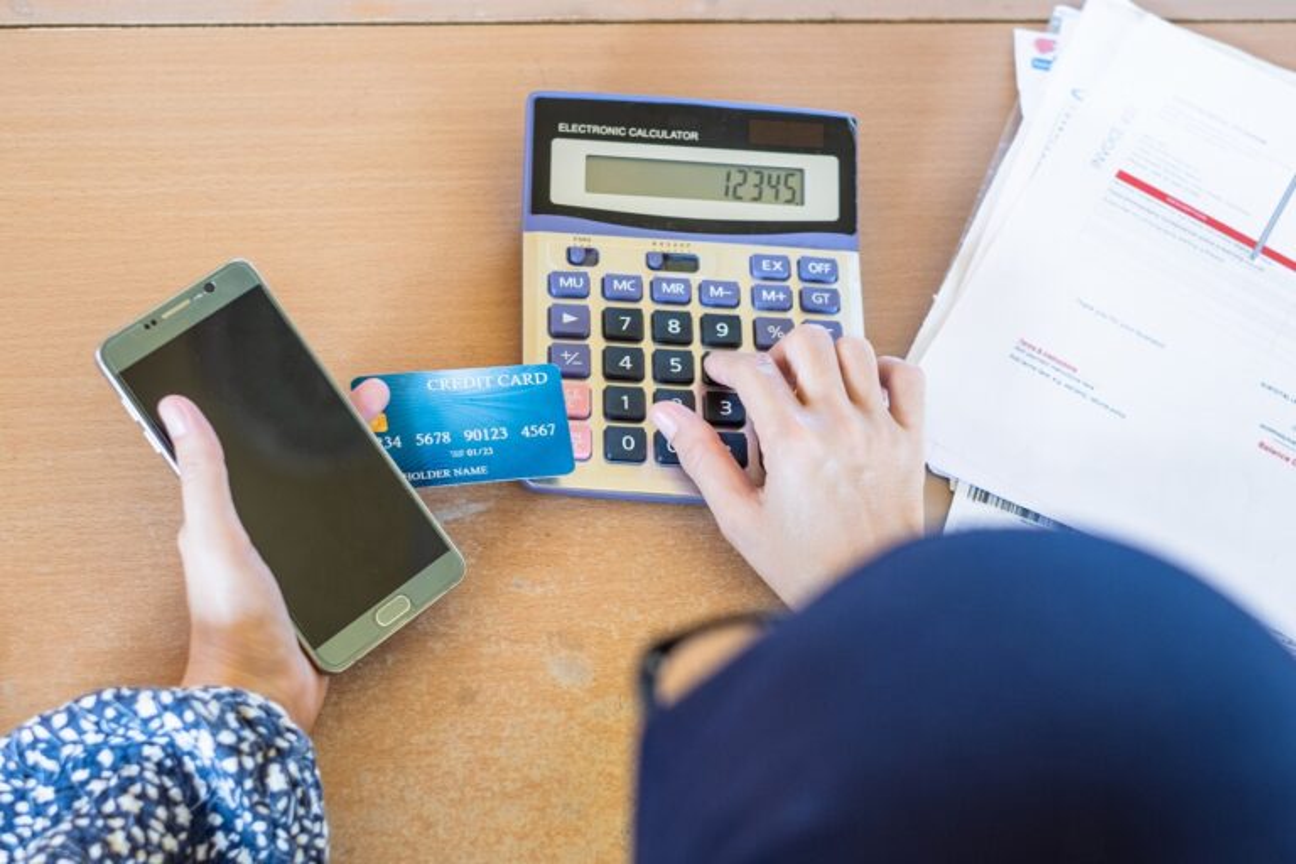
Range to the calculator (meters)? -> Looks like 0.735 m.
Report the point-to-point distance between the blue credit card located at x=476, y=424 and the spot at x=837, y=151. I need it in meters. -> 0.206 m
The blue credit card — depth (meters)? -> Roughly 0.692 m.
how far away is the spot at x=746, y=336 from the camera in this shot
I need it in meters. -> 0.728 m, roughly.
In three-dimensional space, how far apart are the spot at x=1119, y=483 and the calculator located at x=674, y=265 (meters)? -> Roughly 0.208 m.
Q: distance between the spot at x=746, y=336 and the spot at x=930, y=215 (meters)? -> The distance is about 0.119 m.
